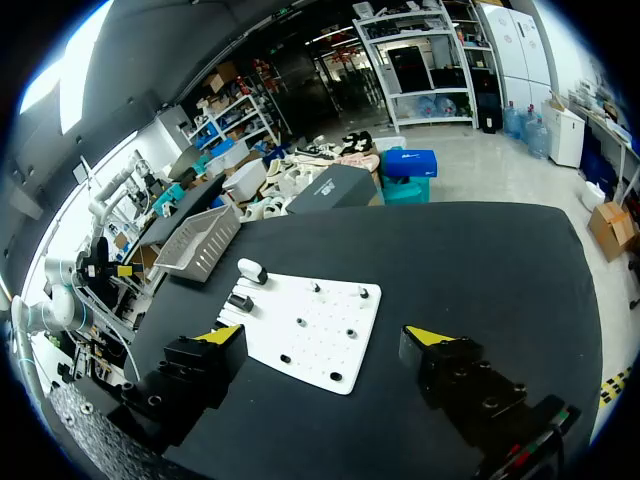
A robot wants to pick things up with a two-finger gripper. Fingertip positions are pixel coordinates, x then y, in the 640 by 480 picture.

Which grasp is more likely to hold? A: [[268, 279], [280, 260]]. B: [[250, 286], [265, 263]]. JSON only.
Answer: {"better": "B", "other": "slips"}

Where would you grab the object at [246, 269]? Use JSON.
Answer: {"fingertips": [[249, 283], [261, 263]]}

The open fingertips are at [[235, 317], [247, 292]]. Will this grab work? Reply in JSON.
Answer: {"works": true}

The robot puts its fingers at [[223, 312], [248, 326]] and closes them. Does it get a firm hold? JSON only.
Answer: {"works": false, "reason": "misses"}

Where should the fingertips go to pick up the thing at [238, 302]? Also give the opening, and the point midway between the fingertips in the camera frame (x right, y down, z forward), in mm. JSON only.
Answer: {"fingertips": [[237, 319], [252, 292]], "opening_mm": 58, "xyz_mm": [-146, 100, 359]}

